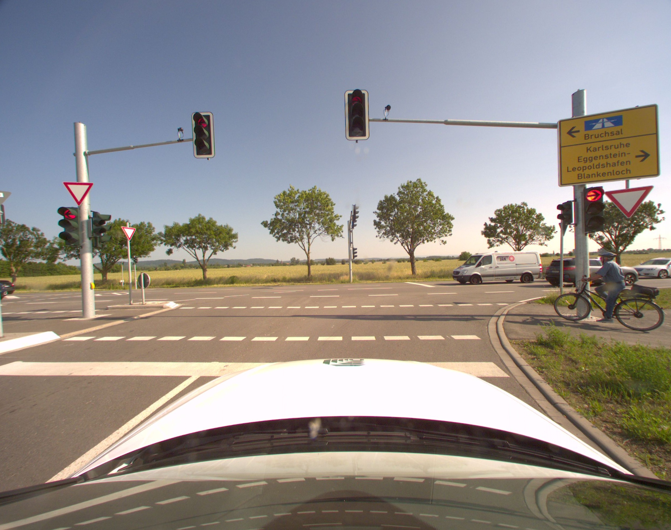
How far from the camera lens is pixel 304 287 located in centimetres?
2025

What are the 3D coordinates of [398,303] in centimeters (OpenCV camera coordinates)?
(226, 152, 968)

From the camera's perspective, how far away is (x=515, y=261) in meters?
17.7

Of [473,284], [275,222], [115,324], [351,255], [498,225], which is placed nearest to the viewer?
[115,324]

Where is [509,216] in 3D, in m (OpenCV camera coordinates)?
(22.24, -6.12, 32.94)

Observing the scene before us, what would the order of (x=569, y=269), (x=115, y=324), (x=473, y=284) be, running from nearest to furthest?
(x=115, y=324) < (x=569, y=269) < (x=473, y=284)

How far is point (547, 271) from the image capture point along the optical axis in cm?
1456

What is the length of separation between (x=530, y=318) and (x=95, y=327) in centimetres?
1135

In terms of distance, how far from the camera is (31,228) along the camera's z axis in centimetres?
3686

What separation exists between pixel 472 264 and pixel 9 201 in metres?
21.0

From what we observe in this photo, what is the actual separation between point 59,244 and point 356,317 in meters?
47.6

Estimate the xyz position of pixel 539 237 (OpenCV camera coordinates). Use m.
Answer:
(25.20, -3.29, 31.83)

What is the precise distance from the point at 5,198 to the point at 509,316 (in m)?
12.2

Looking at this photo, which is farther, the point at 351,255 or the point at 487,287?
the point at 351,255

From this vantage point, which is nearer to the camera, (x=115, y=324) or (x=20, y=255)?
(x=115, y=324)

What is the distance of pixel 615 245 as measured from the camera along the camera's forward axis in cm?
3537

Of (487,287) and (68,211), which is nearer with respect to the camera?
(68,211)

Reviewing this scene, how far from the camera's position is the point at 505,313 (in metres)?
7.35

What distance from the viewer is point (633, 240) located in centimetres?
3492

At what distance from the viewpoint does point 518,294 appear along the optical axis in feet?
37.8

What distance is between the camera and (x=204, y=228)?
31.6 m

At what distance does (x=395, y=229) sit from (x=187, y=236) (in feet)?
94.0

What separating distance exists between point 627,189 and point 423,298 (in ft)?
22.4
